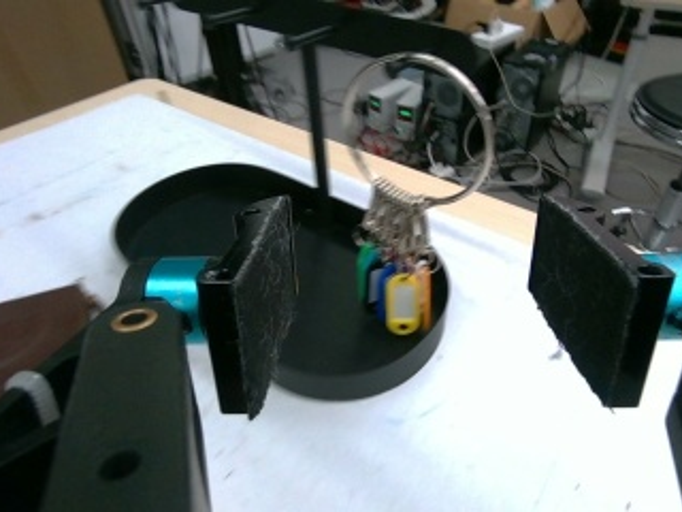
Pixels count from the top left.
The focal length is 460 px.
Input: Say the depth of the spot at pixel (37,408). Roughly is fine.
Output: 0.07 m.
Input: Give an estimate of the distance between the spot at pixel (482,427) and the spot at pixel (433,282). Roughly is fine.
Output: 0.11 m.
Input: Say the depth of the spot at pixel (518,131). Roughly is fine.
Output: 1.60 m.
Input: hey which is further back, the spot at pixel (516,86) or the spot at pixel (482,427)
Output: The spot at pixel (516,86).
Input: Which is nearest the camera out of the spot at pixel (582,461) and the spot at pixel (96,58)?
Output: The spot at pixel (582,461).
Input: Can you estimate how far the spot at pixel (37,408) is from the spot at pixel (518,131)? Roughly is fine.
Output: 1.74 m.
